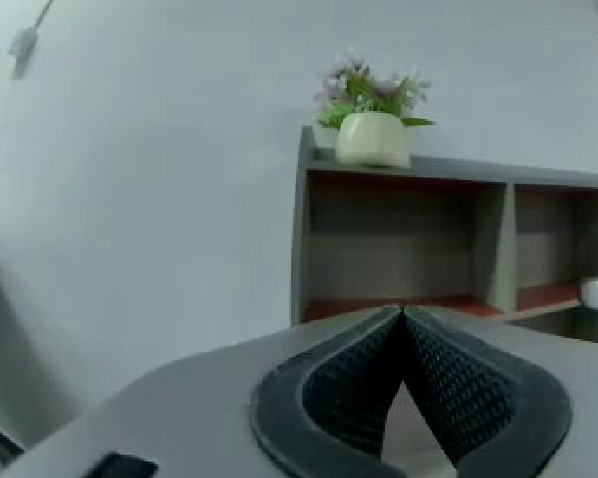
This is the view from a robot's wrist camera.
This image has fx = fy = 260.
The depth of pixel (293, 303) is 34.3 cm.
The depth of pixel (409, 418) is 46.1 cm.
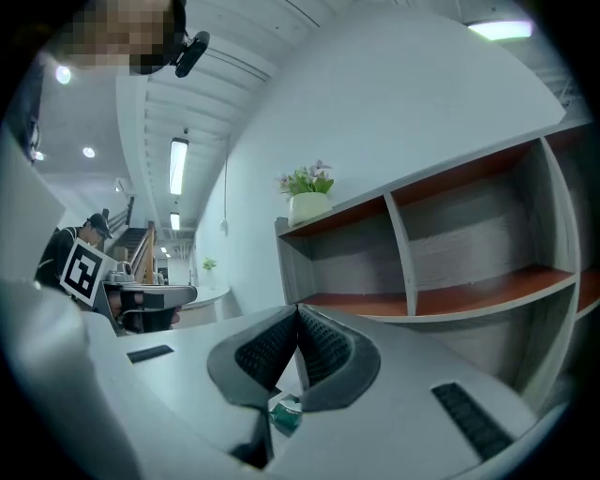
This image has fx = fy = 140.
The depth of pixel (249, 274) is 85.0 cm.
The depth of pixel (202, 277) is 252.4 cm.
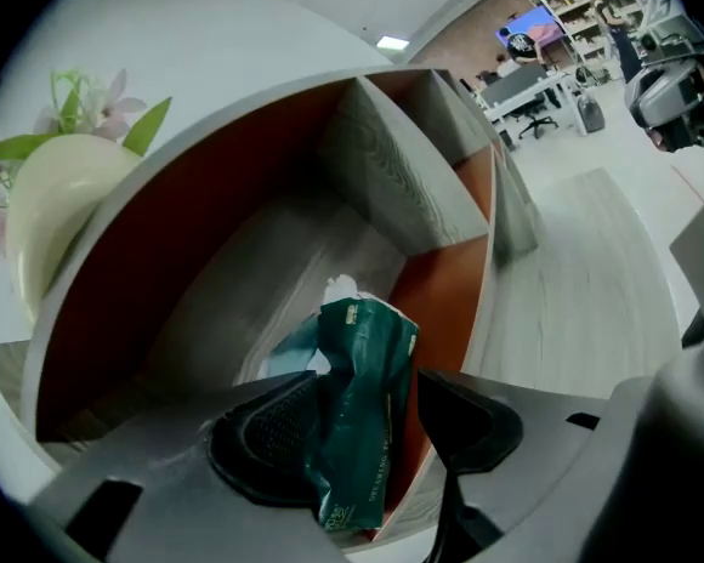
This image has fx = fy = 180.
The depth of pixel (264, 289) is 17.8 cm.
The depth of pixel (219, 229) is 13.6 cm.
